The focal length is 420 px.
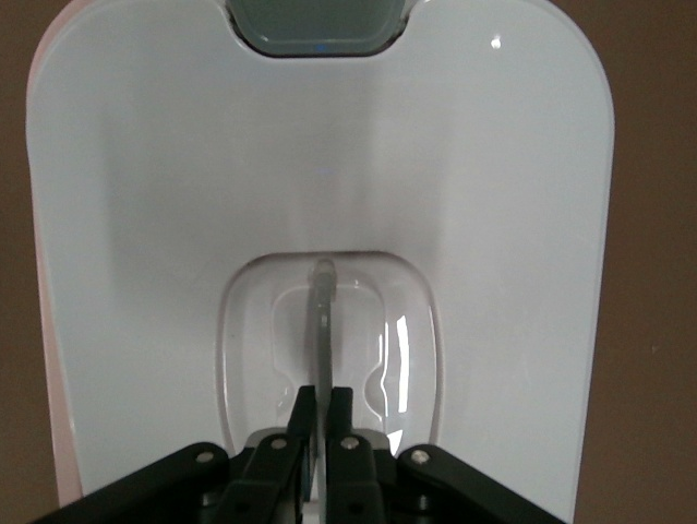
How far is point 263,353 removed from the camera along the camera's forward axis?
18.0 cm

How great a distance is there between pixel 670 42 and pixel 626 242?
0.474ft

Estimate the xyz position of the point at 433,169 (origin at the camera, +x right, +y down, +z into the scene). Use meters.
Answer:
(0.033, -0.035, 0.162)

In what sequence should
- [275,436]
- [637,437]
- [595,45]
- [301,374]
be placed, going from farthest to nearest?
[637,437], [595,45], [301,374], [275,436]

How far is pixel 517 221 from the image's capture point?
165 millimetres

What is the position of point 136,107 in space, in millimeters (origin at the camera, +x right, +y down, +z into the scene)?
(-82, -60, 163)

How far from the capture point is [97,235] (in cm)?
17.5

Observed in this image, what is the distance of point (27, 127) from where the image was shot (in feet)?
0.55

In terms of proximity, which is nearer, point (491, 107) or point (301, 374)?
point (491, 107)

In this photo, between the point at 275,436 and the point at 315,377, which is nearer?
the point at 275,436

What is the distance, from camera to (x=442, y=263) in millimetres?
171

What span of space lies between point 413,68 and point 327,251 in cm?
7.7

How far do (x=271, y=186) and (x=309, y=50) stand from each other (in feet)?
0.17

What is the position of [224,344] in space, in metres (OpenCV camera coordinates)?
(-0.053, 0.035, 0.181)

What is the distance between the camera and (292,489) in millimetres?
110

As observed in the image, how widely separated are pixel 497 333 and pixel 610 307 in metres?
0.22

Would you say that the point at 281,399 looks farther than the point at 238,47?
Yes

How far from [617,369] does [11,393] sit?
50.0 centimetres

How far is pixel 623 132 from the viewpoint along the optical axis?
1.020ft

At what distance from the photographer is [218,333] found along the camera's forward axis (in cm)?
18.0

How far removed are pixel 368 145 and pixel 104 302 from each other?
0.426 ft

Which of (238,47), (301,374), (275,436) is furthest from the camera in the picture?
(301,374)

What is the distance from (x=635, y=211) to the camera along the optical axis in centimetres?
32.2
